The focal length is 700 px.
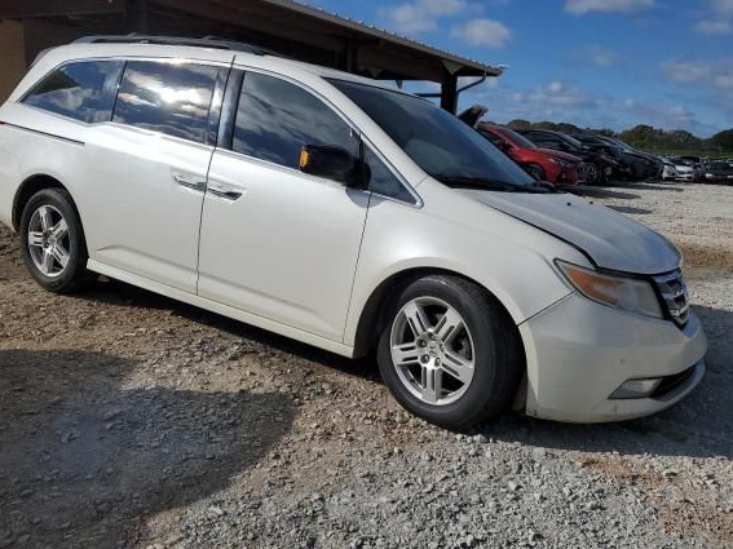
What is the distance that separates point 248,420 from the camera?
11.2 ft

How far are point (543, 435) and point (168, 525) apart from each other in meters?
1.91

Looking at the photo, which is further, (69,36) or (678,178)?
(678,178)

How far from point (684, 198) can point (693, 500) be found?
738 inches

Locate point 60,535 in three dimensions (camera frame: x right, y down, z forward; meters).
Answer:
(-1.06, 0.91, 2.42)

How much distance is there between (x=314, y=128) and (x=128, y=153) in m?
1.30

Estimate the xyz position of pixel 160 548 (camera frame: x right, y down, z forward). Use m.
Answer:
(-0.71, 0.94, 2.40)

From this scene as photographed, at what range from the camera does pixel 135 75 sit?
15.2ft

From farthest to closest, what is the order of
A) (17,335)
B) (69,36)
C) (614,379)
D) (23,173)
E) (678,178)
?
(678,178)
(69,36)
(23,173)
(17,335)
(614,379)

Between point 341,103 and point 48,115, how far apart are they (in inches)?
94.1

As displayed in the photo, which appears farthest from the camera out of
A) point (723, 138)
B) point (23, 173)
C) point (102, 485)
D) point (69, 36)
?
point (723, 138)

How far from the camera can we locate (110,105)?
4.68m

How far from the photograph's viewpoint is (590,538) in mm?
2721

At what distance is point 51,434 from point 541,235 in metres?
2.42

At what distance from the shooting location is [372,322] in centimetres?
370

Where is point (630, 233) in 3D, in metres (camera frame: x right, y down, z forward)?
(1.46, -0.23, 3.87)

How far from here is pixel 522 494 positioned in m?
2.99

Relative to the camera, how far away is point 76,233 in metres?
4.77

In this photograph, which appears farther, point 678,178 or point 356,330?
point 678,178

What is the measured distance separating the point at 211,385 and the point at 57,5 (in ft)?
31.8

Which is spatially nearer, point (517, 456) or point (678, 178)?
point (517, 456)

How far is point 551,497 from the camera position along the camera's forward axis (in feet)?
9.77

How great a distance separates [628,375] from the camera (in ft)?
10.8
